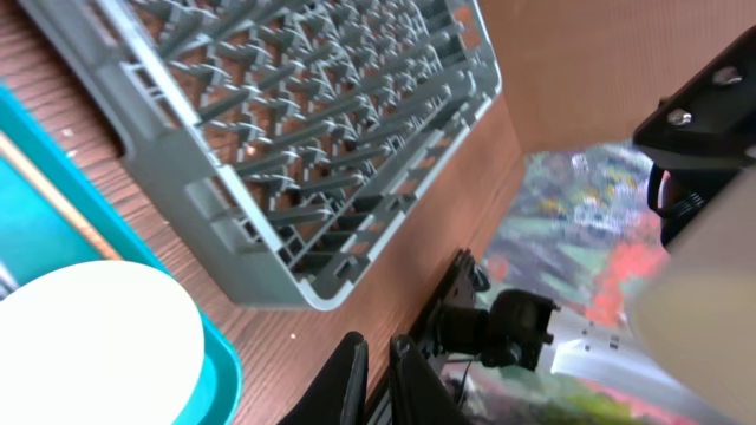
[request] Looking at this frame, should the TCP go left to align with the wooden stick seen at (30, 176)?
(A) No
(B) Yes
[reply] (B) Yes
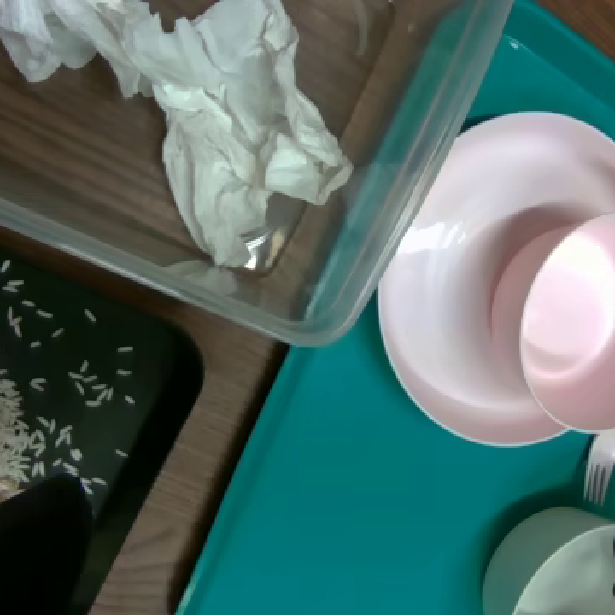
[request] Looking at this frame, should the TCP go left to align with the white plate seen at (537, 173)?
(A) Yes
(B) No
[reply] (B) No
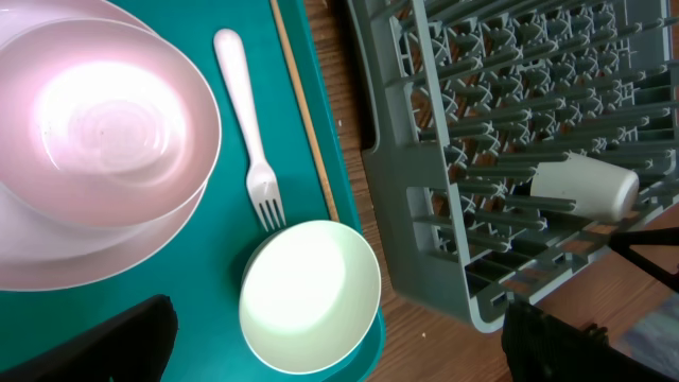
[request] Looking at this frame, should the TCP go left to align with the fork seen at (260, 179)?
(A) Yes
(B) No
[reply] (A) Yes
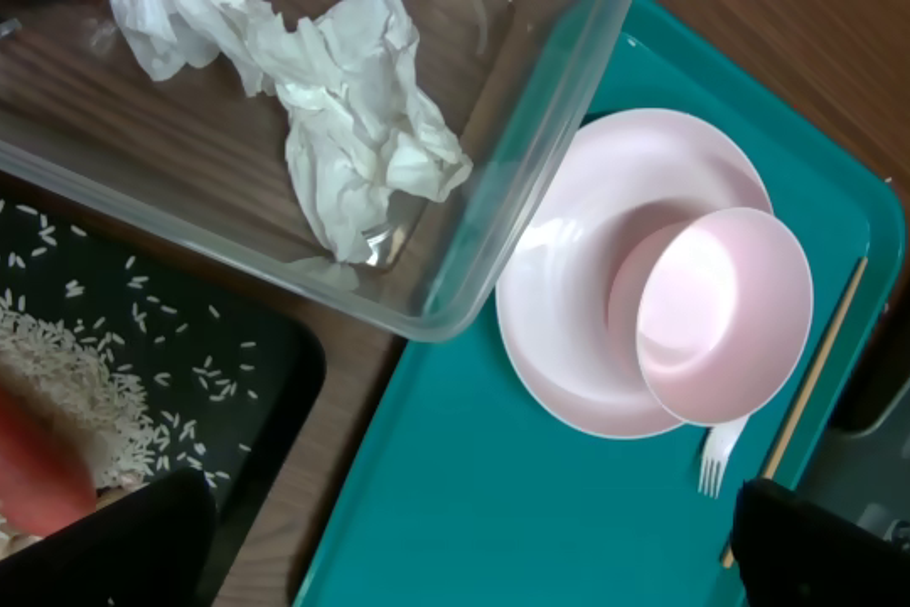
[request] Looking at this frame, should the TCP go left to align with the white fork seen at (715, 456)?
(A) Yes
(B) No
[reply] (B) No
